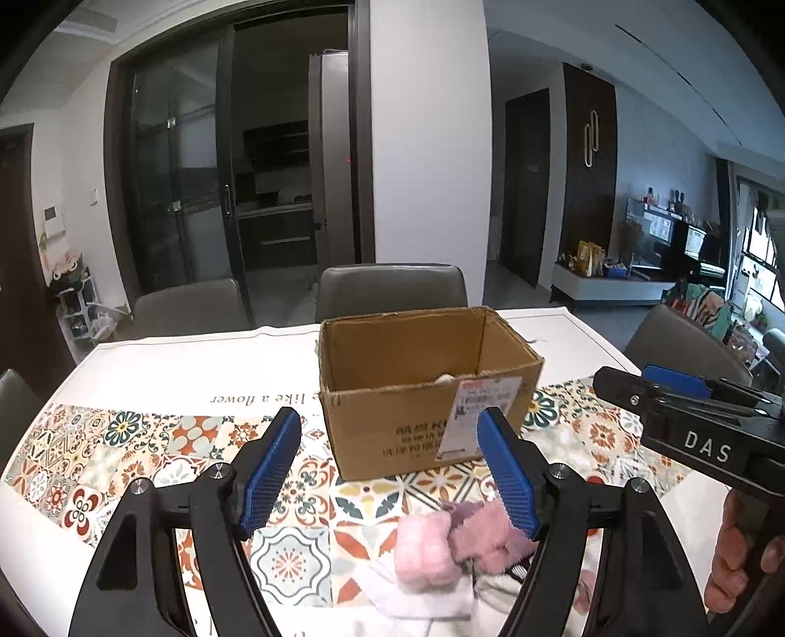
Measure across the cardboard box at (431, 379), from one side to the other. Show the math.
True size: about 20.0 cm
Edges: (424, 310), (440, 465)
Apparent size = sqrt((440 - 424)^2 + (465 - 310)^2) = 156 px
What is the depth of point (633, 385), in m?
0.107
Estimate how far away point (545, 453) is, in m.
0.356
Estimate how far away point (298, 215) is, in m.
3.030
